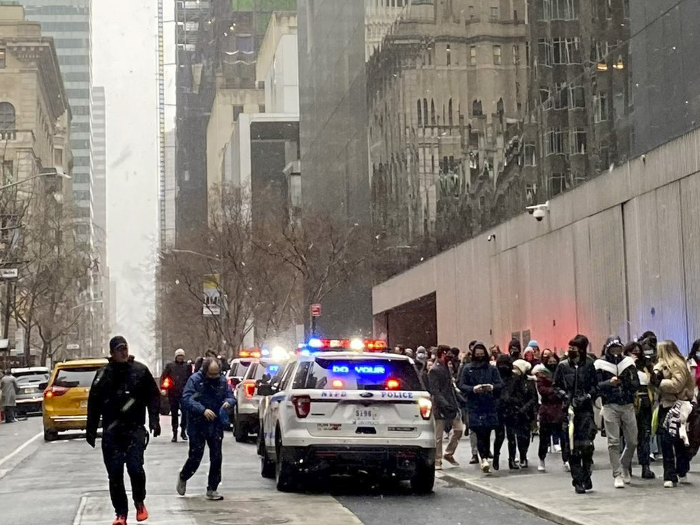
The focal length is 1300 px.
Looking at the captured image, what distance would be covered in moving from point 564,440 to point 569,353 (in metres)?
1.83

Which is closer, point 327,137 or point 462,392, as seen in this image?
point 462,392

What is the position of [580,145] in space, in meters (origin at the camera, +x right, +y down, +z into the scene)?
(5.24, -2.66, 29.90)

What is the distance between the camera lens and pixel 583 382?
15508 mm

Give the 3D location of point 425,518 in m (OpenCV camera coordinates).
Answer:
(0.79, 2.69, 13.77)

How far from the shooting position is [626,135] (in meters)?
26.7

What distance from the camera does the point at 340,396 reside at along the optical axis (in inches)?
631

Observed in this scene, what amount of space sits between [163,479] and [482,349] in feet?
16.0

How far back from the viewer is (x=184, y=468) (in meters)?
15.5

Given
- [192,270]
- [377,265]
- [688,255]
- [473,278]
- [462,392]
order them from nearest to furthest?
[462,392], [688,255], [473,278], [377,265], [192,270]

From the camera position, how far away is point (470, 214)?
41114 mm

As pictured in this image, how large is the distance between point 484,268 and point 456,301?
3.92 m

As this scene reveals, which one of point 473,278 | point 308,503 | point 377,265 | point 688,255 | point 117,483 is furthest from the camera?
point 377,265

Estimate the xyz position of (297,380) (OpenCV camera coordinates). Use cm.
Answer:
(-66, 149, 1639)

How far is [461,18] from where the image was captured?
41321 mm

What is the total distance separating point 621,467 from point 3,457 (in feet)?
43.4

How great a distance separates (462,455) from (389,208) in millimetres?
31841

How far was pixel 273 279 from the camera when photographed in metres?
65.3

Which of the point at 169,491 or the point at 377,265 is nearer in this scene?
the point at 169,491

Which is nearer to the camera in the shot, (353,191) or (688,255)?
(688,255)

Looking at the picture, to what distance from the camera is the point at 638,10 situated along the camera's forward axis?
26.3 metres

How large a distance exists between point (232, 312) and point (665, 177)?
46.0m

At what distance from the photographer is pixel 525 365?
66.5ft
